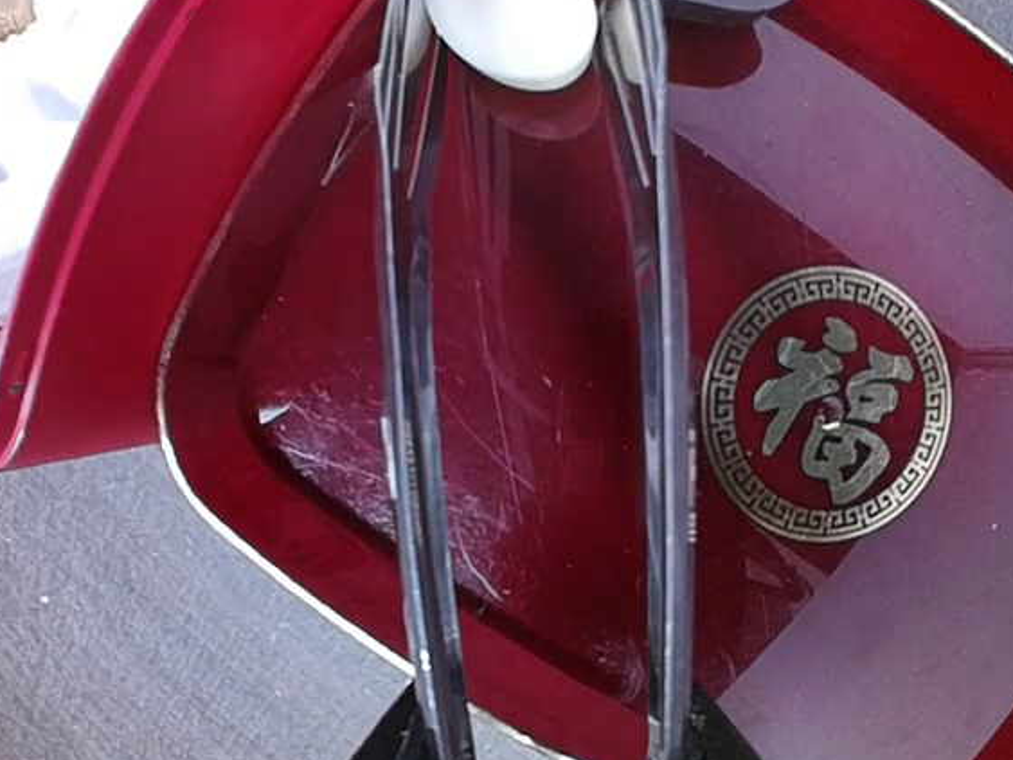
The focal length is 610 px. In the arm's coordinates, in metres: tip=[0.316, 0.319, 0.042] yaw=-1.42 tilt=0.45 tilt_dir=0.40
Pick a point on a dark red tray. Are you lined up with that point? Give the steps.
Dark red tray: pixel (285, 362)
Spot straight below the gripper: (568, 640)
Offset right in the picture ≈ -0.060 m
Offset up in the picture ≈ 0.059 m
Picture right, in the arm's axes = (cos(yaw), sin(yaw)) = (cos(-1.42), sin(-1.42)) = (0.150, -0.989)
Picture up, in the arm's axes = (-sin(yaw), cos(yaw)) = (0.989, 0.150)
Move = offset right × picture right + offset up × picture up = -0.060 × (0.150, -0.989) + 0.059 × (0.989, 0.150) = (0.049, 0.068) m
New position = tip + move = (0.316, 0.319) + (0.049, 0.068) = (0.365, 0.387) m
Length of the move = √(0.049² + 0.068²) = 0.084 m
Lined up (within 0.02 m)? 0.084 ≥ 0.02, so no
